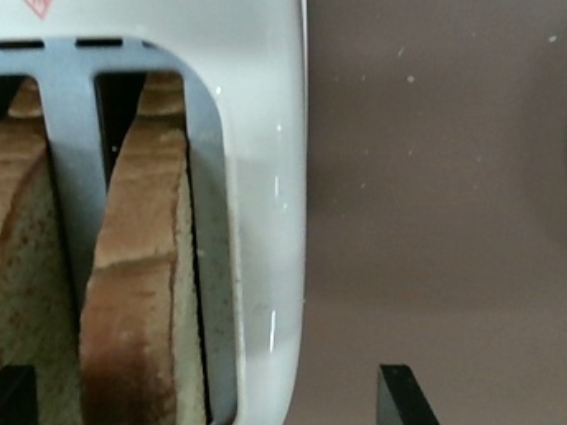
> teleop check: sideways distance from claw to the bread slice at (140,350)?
Looks like 0.4 inches left.
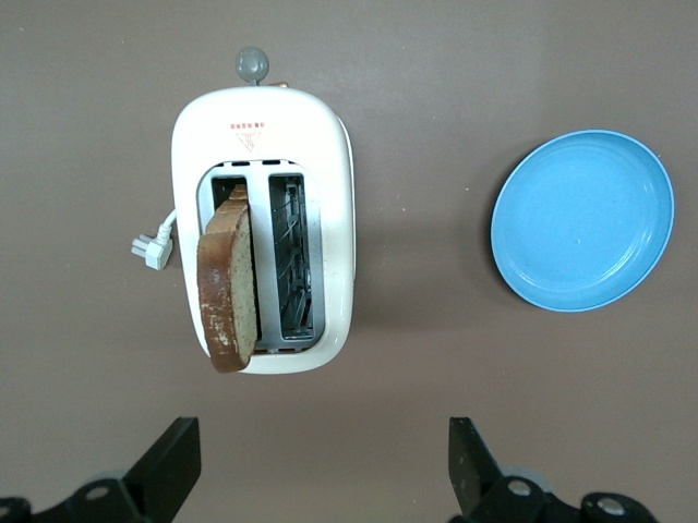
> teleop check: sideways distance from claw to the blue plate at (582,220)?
Looks like 10.5 inches right.
